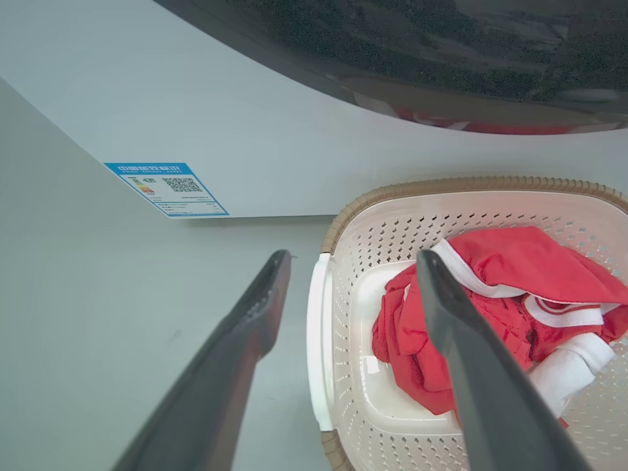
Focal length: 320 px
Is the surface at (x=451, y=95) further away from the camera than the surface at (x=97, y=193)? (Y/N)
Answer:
N.
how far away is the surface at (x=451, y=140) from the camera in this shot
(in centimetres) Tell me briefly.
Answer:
24.4 cm.
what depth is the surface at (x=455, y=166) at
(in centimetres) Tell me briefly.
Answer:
Its depth is about 27.8 cm.
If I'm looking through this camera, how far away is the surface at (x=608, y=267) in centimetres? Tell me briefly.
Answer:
Close to 26.8 cm.
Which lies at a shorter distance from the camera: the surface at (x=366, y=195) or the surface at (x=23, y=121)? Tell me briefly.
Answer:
That would be the surface at (x=366, y=195).
